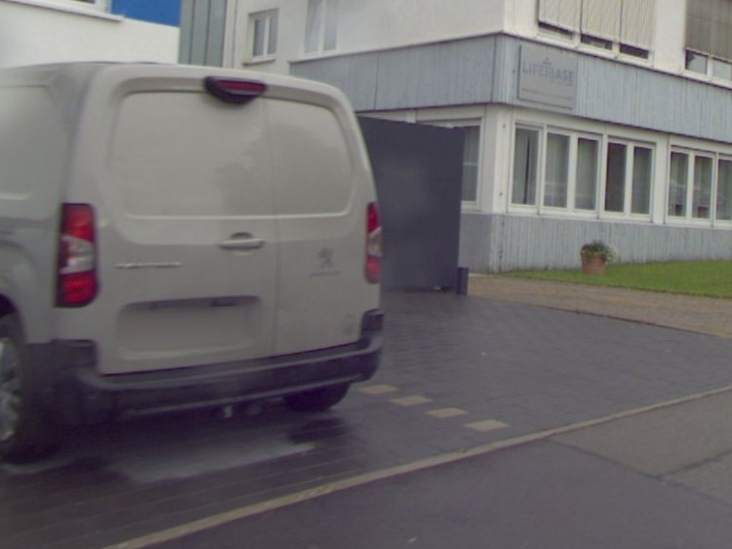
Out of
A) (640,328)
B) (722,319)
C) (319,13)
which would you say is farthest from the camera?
(319,13)

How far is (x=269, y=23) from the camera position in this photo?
75.6 feet

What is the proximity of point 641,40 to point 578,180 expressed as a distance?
3.15m

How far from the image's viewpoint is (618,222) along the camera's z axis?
18508 mm

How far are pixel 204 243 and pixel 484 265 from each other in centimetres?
1263

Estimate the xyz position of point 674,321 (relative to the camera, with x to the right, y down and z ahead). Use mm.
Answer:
(2984, 437, 9141)

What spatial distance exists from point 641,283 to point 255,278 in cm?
1062

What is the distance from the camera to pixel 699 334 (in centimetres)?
824

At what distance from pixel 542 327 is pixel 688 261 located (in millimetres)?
11365

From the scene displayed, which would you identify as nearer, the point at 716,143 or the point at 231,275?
the point at 231,275

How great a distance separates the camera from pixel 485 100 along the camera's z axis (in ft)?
55.1

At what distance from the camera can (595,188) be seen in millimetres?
18467

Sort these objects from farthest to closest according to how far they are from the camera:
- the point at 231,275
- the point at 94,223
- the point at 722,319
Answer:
1. the point at 722,319
2. the point at 231,275
3. the point at 94,223

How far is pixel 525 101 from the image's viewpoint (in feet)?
54.6

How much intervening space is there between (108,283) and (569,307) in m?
6.56

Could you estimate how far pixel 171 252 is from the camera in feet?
13.8

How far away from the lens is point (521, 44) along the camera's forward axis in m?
16.4

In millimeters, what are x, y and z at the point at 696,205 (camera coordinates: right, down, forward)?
(7320, -1454, 20631)

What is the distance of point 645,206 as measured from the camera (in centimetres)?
1962

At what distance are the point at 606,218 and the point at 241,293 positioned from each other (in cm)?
1485

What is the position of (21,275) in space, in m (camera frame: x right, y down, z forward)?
(-1.45, 0.00, 4.25)

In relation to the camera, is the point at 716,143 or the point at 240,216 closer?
the point at 240,216
